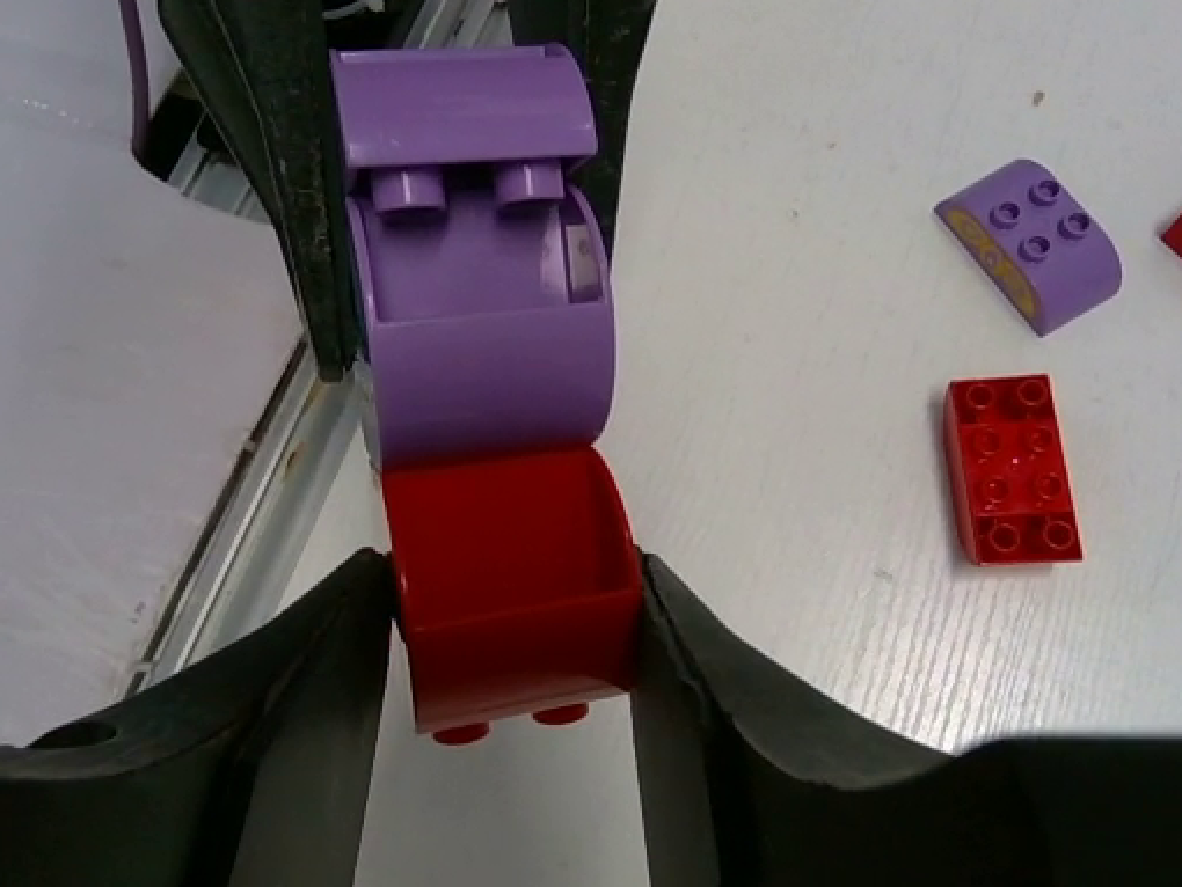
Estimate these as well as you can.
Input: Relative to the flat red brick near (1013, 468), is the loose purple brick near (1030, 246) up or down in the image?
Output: Up.
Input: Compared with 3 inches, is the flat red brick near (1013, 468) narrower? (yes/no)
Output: Yes.
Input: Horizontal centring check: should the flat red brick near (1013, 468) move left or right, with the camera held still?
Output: Left.
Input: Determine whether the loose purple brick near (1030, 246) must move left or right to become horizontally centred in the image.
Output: Left.
